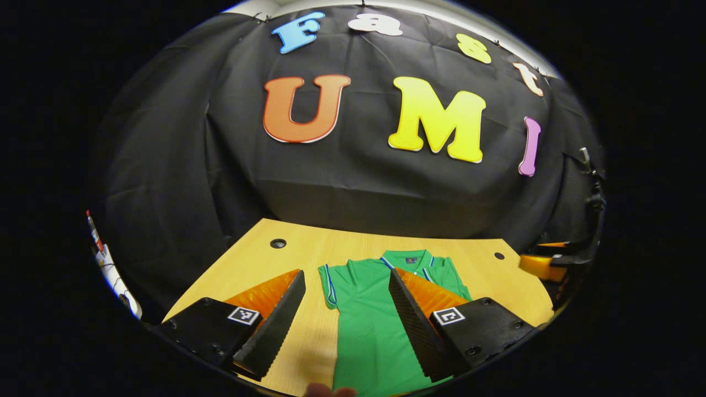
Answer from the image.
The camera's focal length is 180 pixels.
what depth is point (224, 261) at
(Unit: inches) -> 14.9 in
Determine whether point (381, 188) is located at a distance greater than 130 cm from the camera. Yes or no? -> No
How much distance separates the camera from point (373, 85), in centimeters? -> 44.2 cm
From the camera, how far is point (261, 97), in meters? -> 0.467 m
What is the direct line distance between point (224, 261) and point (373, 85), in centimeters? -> 74.9 cm
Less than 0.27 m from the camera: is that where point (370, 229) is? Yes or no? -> No
